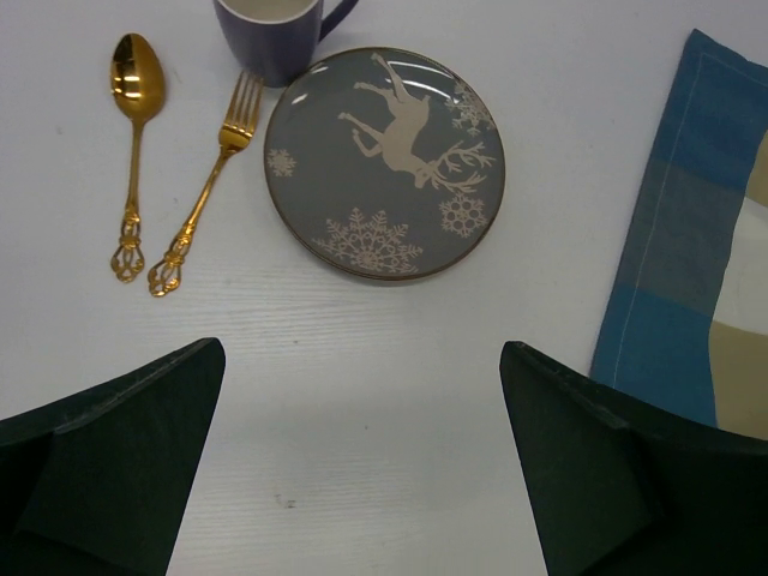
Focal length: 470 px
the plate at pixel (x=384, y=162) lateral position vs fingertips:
Right by 0.9 cm.
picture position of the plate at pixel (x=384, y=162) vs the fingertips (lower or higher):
Higher.
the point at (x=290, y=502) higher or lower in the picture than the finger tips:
Lower.
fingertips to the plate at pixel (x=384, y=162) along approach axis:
27.7 cm.
